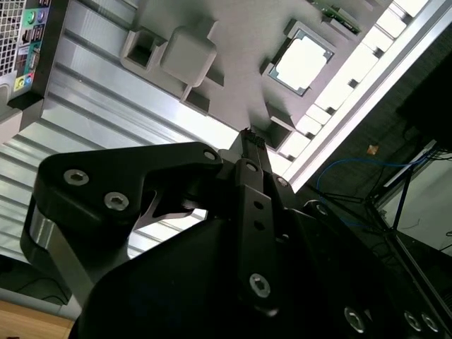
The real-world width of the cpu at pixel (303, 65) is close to 0.044 meters.
